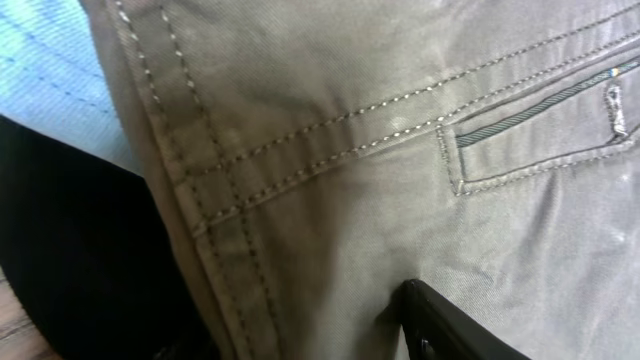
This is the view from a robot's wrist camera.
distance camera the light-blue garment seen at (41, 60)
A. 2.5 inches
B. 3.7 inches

A. 2.5 inches

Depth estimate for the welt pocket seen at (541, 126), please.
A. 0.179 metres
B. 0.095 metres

B. 0.095 metres

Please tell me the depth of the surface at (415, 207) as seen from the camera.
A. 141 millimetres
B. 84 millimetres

B. 84 millimetres

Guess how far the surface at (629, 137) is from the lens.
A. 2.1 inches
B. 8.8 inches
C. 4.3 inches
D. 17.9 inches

C. 4.3 inches

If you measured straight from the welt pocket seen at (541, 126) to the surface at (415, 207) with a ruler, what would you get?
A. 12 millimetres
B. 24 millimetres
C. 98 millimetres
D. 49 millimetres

D. 49 millimetres

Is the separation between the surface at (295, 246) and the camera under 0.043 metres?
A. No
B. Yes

A. No

